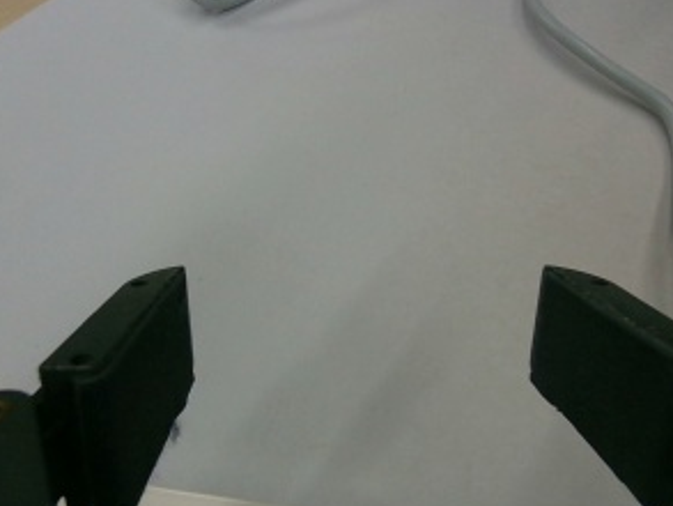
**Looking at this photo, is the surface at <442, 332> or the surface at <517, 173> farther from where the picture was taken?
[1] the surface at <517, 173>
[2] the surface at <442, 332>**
[1]

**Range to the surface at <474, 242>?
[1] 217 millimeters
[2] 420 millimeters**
[1]

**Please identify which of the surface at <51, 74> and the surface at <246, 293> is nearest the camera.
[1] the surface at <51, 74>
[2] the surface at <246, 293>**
[2]

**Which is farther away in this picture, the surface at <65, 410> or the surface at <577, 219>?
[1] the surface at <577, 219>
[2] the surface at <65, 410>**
[1]

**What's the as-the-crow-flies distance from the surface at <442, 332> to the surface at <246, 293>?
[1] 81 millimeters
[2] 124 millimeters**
[1]

